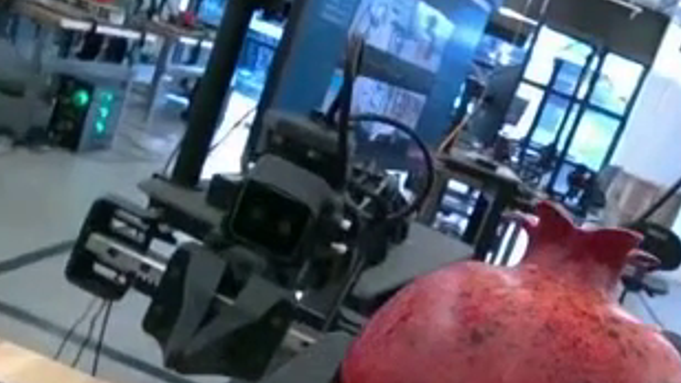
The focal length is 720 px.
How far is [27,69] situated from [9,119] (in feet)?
1.195

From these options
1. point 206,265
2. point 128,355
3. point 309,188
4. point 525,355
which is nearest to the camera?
point 525,355

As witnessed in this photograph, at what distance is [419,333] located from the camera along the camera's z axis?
8.4cm

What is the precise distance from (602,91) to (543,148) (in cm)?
64.8

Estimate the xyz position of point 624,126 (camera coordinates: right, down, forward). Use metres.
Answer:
(2.170, -0.500, 5.246)

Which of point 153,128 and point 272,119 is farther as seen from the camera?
point 153,128

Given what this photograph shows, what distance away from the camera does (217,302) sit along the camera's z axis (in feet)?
1.266

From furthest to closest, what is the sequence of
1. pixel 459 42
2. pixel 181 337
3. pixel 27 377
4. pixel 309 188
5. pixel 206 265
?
pixel 459 42, pixel 27 377, pixel 309 188, pixel 206 265, pixel 181 337

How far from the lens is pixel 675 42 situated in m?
5.244

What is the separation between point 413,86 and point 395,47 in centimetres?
14.2

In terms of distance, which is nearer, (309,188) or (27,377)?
(309,188)

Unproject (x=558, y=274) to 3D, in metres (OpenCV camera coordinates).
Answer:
(0.028, 0.011, 0.090)

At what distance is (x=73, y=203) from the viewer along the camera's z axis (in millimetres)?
4237

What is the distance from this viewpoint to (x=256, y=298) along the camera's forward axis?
399mm

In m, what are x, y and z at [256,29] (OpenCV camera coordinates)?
(-0.145, -0.290, 1.335)

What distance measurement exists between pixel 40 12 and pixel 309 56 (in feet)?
14.701

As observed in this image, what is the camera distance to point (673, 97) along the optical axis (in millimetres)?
5156

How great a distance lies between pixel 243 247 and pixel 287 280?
33 millimetres

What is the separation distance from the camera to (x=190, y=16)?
20.119ft

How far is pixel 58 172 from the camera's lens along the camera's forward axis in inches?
186.11

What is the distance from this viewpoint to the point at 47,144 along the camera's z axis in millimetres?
5246

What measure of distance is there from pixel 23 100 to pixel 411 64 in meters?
4.343

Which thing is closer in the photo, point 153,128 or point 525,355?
point 525,355
